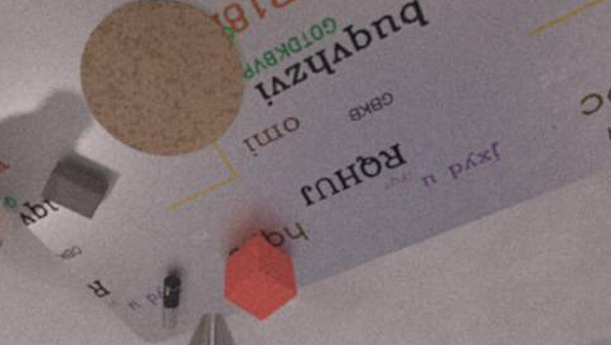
Of the spot at pixel column 217, row 297 and the block located at column 74, row 190, the lower depth value goes to the block located at column 74, row 190.
In this image, the battery located at column 170, row 301 is behind the coaster located at column 161, row 77 by roughly 3 in.
Of the pair the spot at pixel column 352, row 30 and the spot at pixel column 14, row 260, the one farther out is the spot at pixel column 14, row 260.
The range from the camera to the spot at pixel column 567, row 34 is 12 in.
The actual distance between the block located at column 74, row 190 and the coaster located at column 161, row 77 is close to 4 in.
Of the spot at pixel column 238, row 47 and the spot at pixel column 462, row 175, the lower depth value goes to the spot at pixel column 238, row 47.
